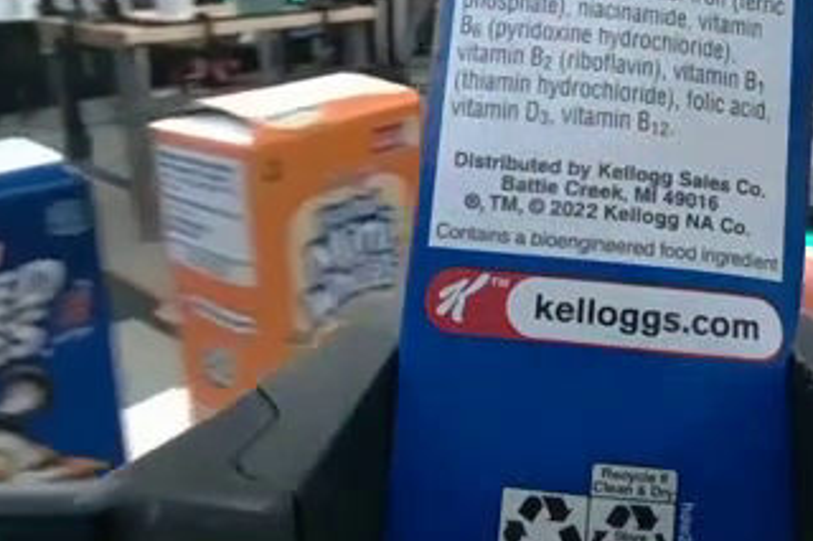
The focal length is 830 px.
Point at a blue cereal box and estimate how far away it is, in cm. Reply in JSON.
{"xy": [593, 509], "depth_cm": 8.1}
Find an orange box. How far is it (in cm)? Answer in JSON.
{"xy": [288, 161], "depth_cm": 22.1}
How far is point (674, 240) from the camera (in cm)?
8.5
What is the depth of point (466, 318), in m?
0.083
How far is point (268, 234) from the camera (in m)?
0.219
